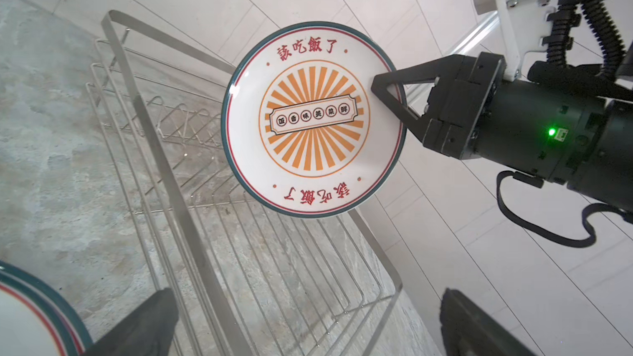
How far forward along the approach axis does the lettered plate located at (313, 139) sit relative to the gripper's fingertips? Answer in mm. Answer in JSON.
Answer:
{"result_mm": 185}
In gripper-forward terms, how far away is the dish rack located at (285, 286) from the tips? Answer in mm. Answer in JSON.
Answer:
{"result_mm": 208}
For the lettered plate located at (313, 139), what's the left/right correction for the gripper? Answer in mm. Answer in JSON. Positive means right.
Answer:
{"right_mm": 9}
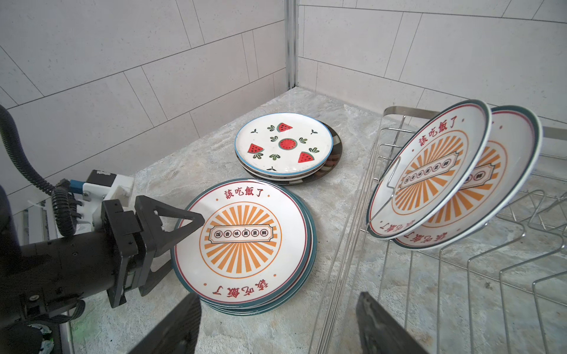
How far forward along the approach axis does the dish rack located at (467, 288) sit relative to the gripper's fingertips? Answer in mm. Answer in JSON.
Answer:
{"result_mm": 112}
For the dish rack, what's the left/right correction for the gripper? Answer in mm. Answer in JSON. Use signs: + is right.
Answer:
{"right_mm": 256}
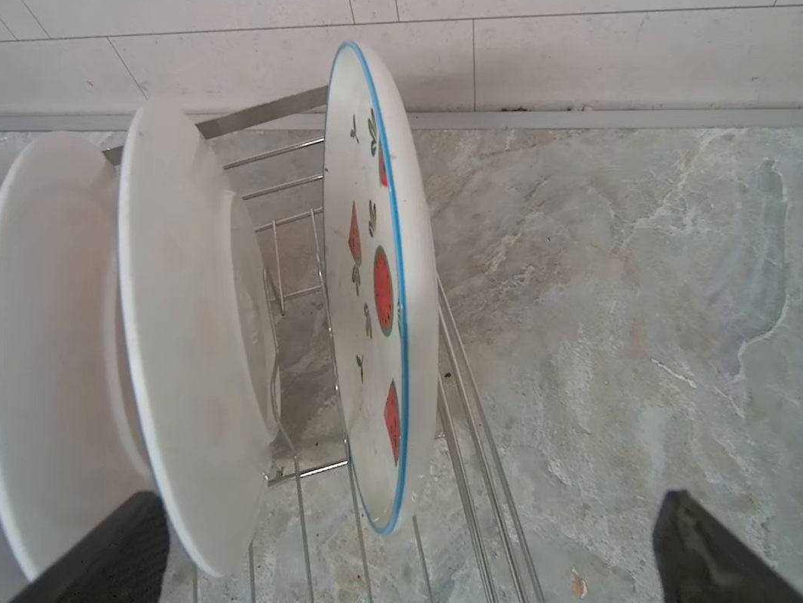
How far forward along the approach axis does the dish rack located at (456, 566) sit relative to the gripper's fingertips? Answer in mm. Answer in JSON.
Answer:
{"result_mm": 111}
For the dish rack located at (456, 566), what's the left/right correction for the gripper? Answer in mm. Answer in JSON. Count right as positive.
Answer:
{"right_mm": 35}
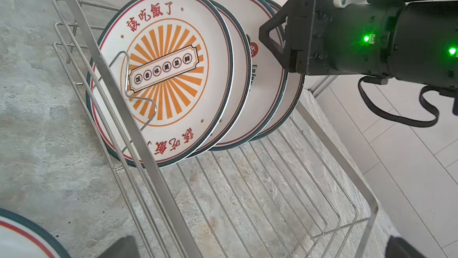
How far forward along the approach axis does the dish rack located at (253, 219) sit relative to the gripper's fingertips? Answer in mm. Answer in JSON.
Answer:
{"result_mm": 201}
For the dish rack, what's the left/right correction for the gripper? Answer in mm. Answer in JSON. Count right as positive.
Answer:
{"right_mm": -6}
